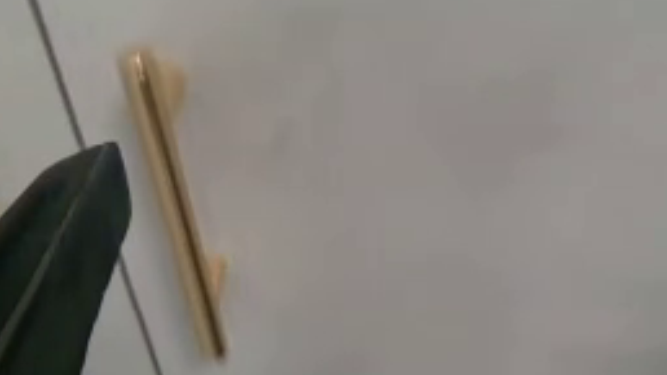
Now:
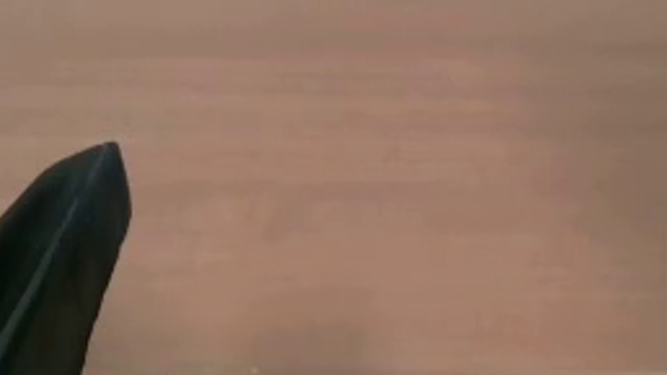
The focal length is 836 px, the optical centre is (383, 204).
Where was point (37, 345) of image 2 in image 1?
on the gripper
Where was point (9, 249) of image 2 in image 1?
on the gripper
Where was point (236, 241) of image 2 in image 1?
out of view
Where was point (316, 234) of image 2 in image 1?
out of view
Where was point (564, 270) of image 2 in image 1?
out of view
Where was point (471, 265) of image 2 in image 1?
out of view
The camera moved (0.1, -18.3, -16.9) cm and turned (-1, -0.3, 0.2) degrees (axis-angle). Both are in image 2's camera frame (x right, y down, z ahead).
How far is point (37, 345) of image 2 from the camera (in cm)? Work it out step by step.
Match in image 1: it moves with the camera, so can't triangulate
Depth by eye: about 9.2 cm
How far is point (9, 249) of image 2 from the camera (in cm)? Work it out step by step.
Match in image 1: it moves with the camera, so can't triangulate
Depth by eye: about 9.9 cm
